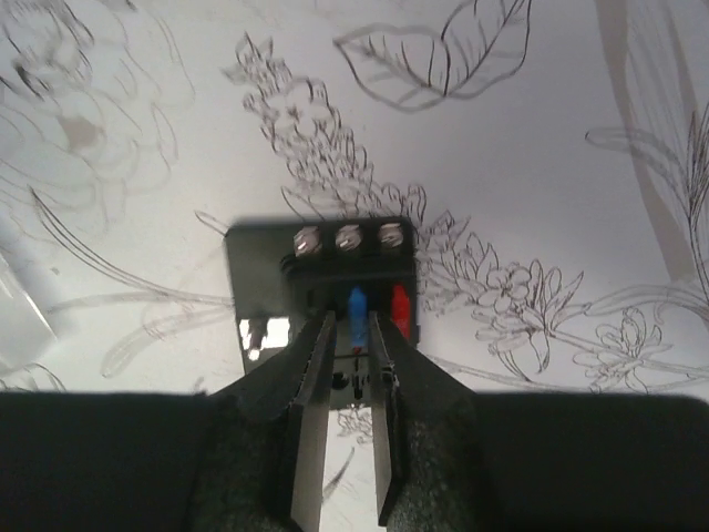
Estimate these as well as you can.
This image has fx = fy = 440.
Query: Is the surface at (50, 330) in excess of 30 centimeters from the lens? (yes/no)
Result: No
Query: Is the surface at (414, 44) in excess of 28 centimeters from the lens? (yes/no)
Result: No
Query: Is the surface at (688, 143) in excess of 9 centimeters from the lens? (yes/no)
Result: Yes
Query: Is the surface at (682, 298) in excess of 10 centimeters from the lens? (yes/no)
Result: Yes
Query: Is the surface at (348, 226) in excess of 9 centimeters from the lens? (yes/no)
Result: Yes
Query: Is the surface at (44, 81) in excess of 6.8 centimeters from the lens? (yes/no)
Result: Yes
